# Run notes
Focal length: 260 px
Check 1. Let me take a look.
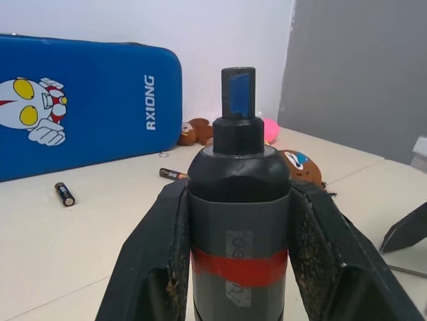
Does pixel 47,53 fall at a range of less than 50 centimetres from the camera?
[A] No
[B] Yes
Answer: [B]
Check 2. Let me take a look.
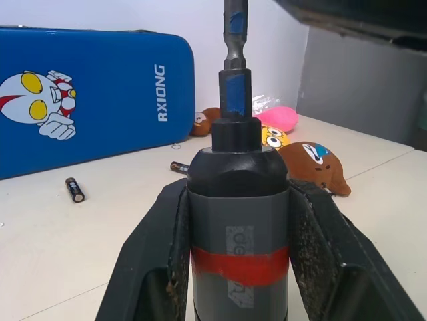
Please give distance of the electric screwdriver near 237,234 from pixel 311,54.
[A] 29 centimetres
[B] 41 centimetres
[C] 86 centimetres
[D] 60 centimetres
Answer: [C]
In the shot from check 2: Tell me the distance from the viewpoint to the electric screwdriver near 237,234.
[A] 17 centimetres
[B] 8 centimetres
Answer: [B]
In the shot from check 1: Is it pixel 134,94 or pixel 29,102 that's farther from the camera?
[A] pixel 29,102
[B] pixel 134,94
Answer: [B]
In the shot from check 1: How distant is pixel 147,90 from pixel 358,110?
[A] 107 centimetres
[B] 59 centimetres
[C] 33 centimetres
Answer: [B]
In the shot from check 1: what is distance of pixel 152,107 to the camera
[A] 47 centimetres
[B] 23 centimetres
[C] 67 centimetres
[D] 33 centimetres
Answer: [A]
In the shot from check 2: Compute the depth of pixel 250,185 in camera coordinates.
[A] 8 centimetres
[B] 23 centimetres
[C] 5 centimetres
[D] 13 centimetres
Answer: [A]
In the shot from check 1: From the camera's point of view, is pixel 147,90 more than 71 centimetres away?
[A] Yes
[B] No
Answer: [B]
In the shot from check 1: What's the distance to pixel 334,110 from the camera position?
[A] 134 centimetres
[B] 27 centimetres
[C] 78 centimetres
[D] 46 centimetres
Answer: [C]
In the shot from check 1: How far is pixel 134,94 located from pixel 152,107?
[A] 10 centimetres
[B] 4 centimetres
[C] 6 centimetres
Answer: [B]
